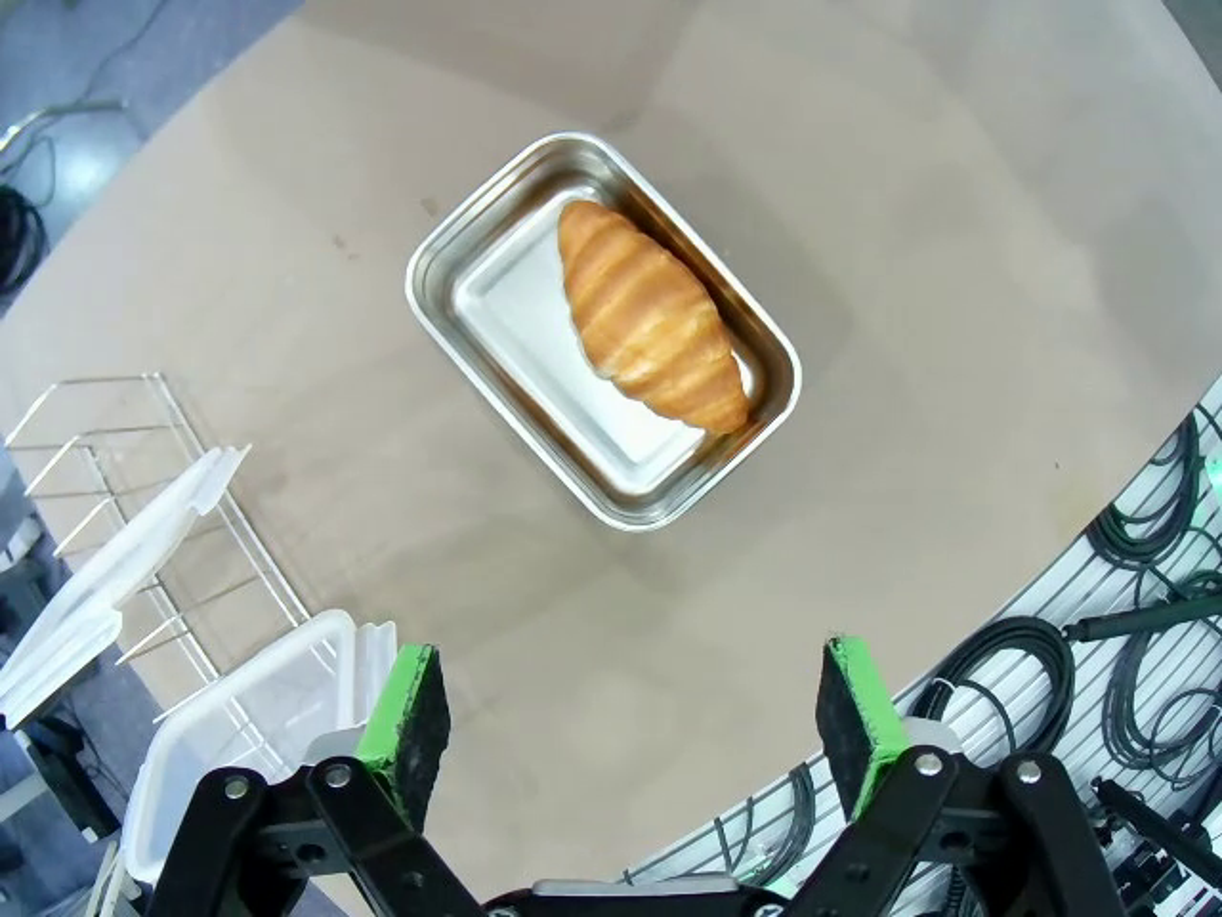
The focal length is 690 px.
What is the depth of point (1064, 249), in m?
0.371
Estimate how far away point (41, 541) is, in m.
1.305
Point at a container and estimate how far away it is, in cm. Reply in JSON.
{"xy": [485, 277], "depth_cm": 37.7}
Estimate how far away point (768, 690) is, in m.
0.399
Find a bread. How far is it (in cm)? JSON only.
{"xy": [652, 329], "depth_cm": 33.5}
